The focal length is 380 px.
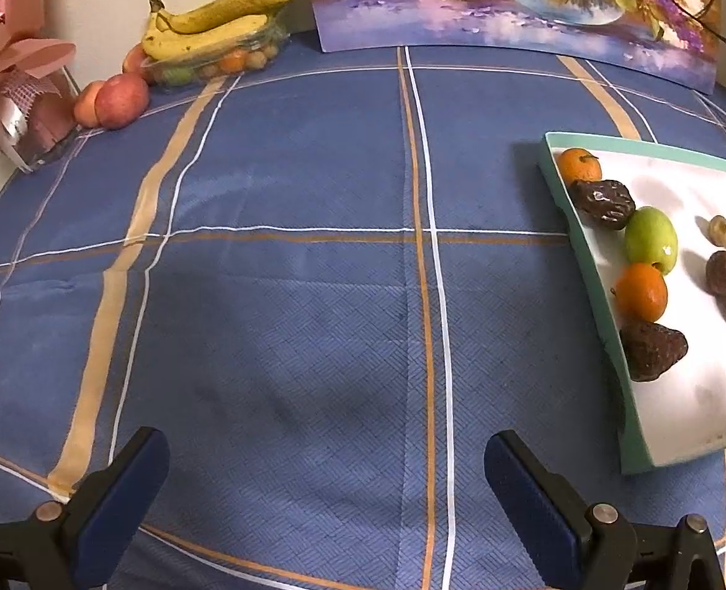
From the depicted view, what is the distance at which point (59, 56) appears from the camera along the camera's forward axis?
10.19 inches

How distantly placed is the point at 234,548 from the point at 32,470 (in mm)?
174

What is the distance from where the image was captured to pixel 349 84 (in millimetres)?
338

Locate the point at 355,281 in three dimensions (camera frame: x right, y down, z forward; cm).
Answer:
(-0.4, -0.8, 22.6)

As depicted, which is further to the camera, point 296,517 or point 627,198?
point 627,198

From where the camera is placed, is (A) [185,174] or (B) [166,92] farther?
(B) [166,92]

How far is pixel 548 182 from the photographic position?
24.7 centimetres

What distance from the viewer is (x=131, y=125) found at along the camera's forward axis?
380 mm

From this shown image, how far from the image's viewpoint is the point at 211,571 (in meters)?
0.144

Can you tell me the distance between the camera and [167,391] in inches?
7.92

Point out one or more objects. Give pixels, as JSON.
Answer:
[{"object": "clear fruit box", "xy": [205, 67]}]

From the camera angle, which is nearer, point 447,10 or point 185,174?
point 185,174

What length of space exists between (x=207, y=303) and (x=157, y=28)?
1.380ft

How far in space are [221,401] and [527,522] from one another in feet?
0.556

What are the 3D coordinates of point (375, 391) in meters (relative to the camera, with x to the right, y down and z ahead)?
(0.007, 0.050, 0.191)

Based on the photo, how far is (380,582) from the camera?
140 millimetres

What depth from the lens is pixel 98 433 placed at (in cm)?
19.0

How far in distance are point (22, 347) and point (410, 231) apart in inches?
13.25
